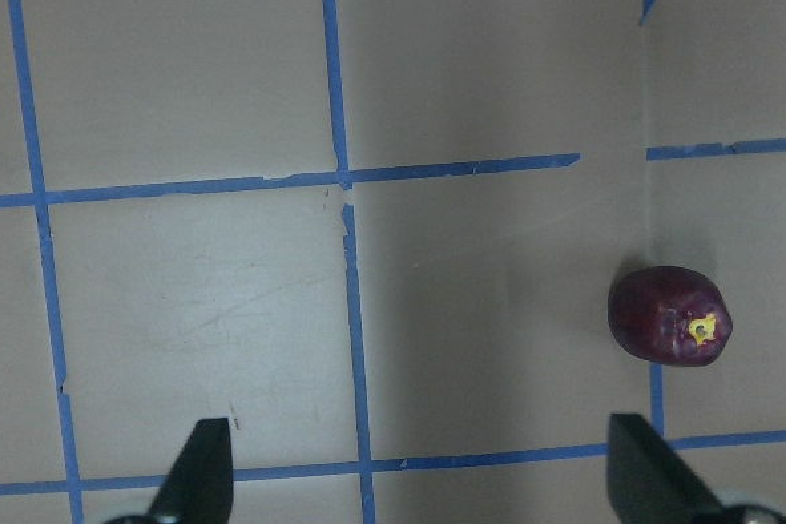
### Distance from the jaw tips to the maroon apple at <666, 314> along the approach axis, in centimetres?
26.6 cm from the fingertips.

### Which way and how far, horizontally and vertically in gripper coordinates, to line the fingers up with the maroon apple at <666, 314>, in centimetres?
Move 19.6 cm right and 4.6 cm down.

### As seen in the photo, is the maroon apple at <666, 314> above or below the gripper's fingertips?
The maroon apple at <666, 314> appears above the gripper's fingertips in the photo.

